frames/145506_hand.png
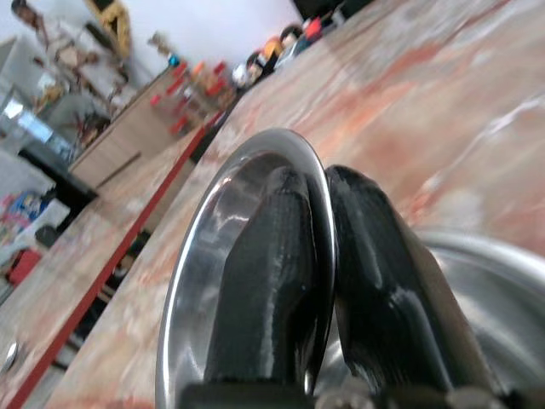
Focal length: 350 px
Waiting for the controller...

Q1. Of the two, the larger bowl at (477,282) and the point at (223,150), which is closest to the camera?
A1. larger bowl at (477,282)

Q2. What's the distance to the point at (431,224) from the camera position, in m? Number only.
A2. 0.208

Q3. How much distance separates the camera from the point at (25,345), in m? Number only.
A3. 0.656

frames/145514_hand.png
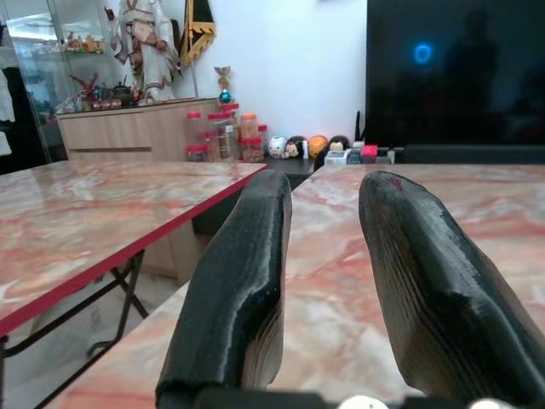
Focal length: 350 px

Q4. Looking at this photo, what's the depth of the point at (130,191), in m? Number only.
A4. 0.826

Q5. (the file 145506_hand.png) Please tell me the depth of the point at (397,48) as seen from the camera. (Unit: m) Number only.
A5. 0.431

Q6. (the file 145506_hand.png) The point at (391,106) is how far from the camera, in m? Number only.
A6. 0.342

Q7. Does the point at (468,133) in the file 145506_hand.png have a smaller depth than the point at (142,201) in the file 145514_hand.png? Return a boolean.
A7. True

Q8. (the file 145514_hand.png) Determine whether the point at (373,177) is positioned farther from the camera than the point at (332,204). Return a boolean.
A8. False

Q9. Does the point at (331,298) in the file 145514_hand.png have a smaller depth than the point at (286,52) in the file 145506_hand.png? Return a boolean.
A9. True

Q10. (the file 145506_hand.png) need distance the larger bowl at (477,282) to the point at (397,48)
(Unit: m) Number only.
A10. 0.384

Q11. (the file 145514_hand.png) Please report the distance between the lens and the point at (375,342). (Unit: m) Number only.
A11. 0.281

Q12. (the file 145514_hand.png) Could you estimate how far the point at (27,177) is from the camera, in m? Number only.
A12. 1.085

